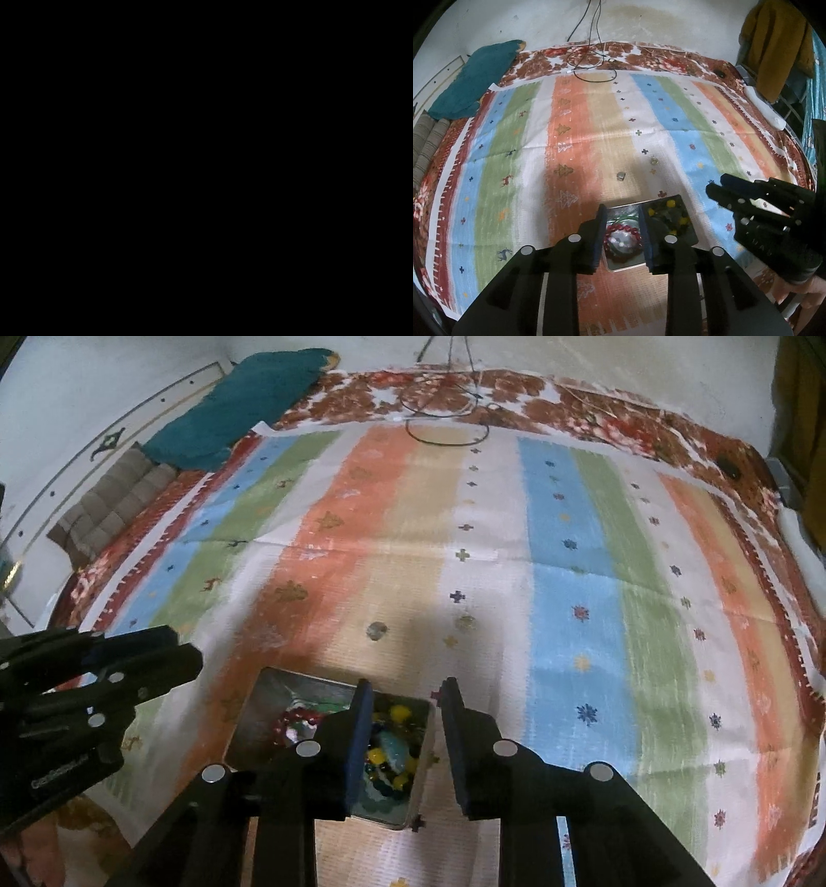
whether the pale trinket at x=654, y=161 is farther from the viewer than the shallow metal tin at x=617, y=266 yep
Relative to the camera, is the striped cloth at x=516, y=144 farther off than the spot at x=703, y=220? yep
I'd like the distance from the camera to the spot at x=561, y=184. 299mm
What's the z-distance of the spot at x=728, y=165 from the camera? 389mm
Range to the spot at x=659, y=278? 218mm
